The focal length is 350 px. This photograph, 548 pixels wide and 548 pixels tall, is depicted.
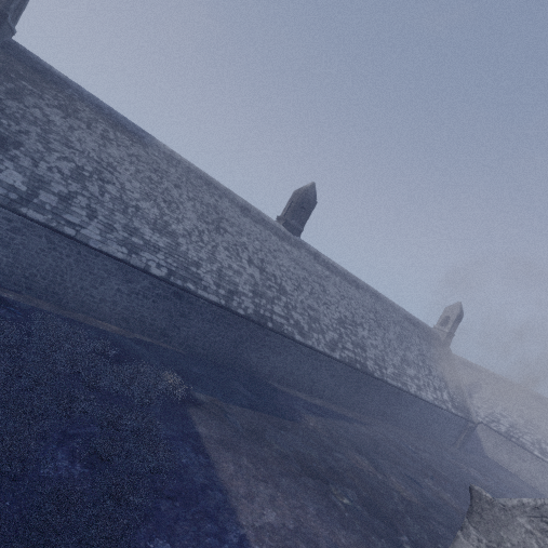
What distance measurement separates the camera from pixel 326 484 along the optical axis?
11408 mm

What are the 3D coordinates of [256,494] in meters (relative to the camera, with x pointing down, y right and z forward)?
(5.80, -0.46, 8.84)

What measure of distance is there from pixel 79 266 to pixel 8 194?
136 inches

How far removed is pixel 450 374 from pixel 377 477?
23.1m

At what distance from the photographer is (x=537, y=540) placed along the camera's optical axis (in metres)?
6.36

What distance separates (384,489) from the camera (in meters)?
13.6

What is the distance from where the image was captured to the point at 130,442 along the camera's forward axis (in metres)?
7.63

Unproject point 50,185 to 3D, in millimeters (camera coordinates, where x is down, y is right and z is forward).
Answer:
(-3550, -9056, 14079)

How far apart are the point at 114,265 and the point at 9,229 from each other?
3.77 meters

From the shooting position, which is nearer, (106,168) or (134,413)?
(134,413)

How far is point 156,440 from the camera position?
26.6 feet

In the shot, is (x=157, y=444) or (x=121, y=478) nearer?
(x=121, y=478)

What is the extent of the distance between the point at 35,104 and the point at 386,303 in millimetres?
28462

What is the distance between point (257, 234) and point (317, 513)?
54.6 feet

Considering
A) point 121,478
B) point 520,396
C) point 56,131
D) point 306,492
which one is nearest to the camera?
point 121,478

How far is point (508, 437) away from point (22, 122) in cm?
4836

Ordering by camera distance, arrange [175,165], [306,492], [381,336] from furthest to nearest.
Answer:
[381,336] → [175,165] → [306,492]

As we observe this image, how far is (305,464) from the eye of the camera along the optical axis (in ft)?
39.5

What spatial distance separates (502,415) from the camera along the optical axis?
130 feet

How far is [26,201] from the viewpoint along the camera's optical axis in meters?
13.1

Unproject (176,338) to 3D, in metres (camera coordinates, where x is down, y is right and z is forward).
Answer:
(3.21, -4.76, 16.77)

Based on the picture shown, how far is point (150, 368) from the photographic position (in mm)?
12310

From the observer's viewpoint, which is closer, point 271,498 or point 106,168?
point 271,498
